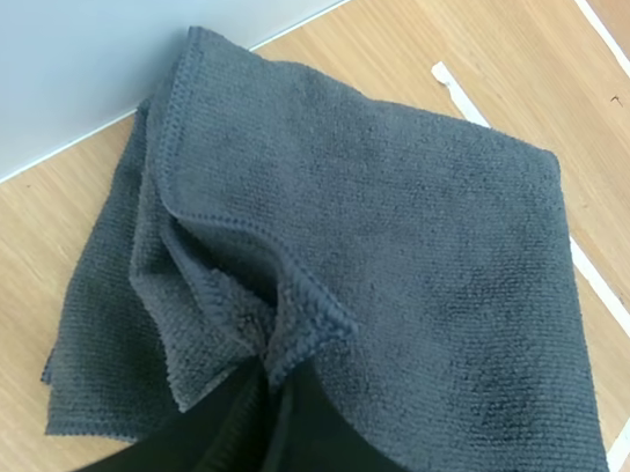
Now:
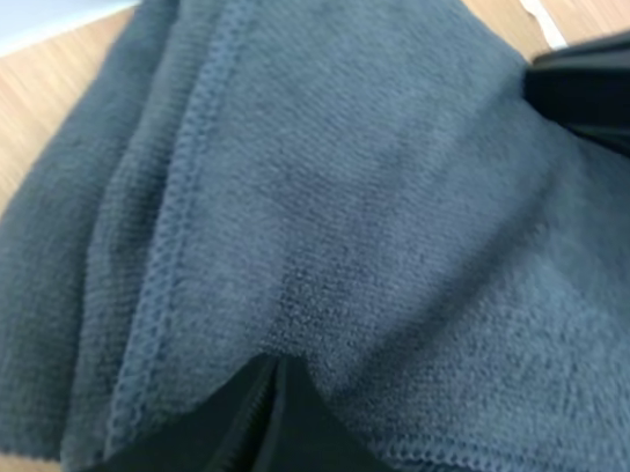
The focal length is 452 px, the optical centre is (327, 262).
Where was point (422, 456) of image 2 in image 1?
hidden
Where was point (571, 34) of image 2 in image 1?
[477, 95]
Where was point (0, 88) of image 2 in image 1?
[47, 182]
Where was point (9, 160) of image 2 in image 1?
[54, 229]
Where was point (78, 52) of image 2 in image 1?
[95, 152]
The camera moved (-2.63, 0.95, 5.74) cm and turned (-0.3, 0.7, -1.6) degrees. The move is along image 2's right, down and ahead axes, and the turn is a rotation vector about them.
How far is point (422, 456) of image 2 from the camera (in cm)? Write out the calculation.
Match in image 1: hidden, so can't triangulate
Depth by eye ≈ 13.1 cm
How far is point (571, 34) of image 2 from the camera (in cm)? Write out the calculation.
Match in image 1: (477, 95)
Lens distortion: small
With the camera's turn undone = (477, 95) rotated by (0.3, -0.7, 1.6) degrees = (476, 97)
Parallax in x = 476 − 571 = -95 px
Pixels from centre = 476 − 327 = 149 px
Depth = (focal length × move right − pixels from centre × move ahead) ÷ parallax = (452 × (-2.63) − 149 × 5.74) ÷ (-95) = (-1188.76 − 855.26) ÷ (-95) = -2044.02 ÷ (-95) = 21.5 cm
